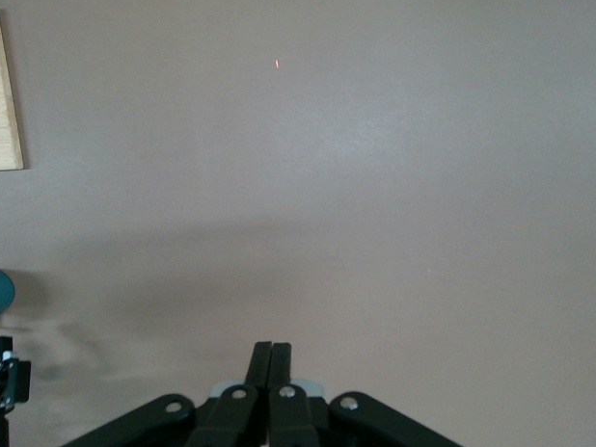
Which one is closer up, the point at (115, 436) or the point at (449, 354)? point at (115, 436)
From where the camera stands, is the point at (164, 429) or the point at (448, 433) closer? point at (164, 429)
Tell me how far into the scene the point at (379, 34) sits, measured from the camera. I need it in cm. 56.2
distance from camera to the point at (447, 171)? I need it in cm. 59.0
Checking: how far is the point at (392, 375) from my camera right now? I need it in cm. 63.6
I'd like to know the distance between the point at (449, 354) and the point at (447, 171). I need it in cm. 31.0
